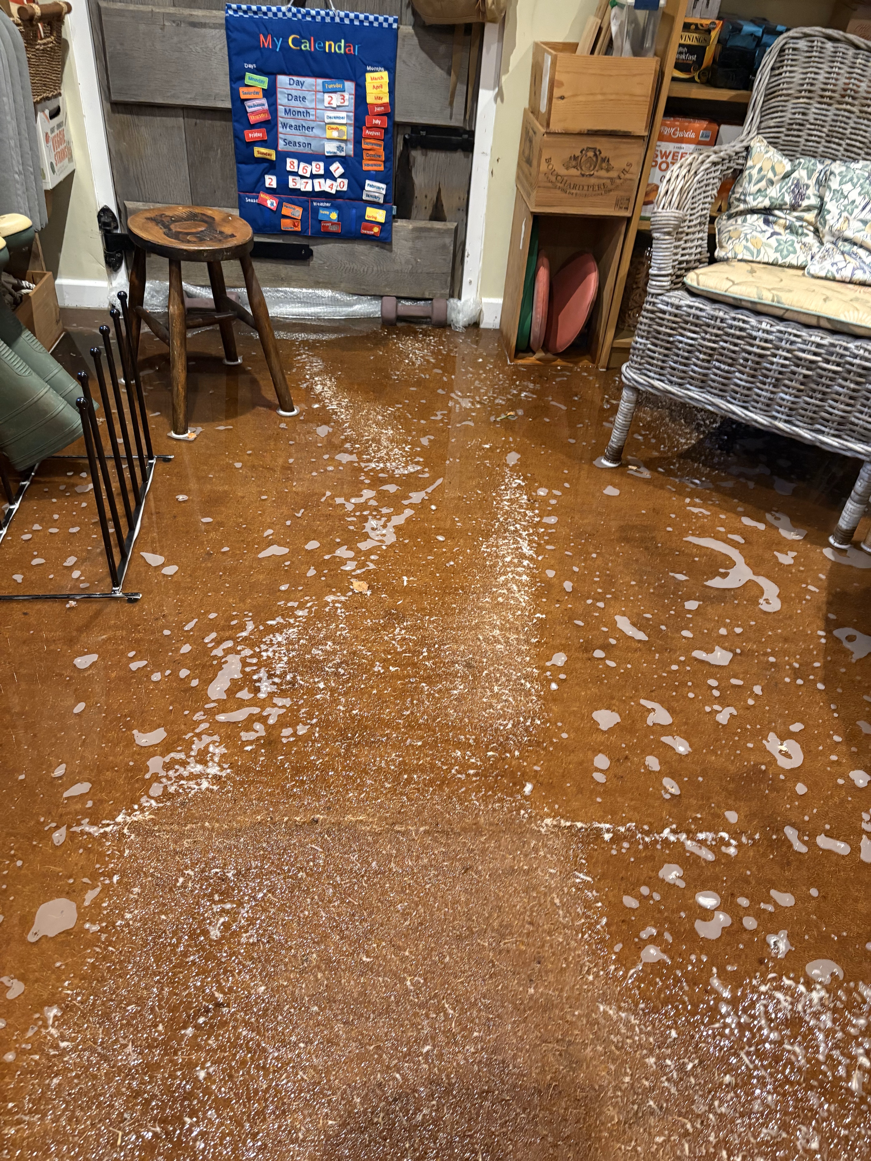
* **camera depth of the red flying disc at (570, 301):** 2.5m
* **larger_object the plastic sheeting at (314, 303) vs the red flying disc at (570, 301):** the plastic sheeting
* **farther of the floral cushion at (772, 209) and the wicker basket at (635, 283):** the wicker basket
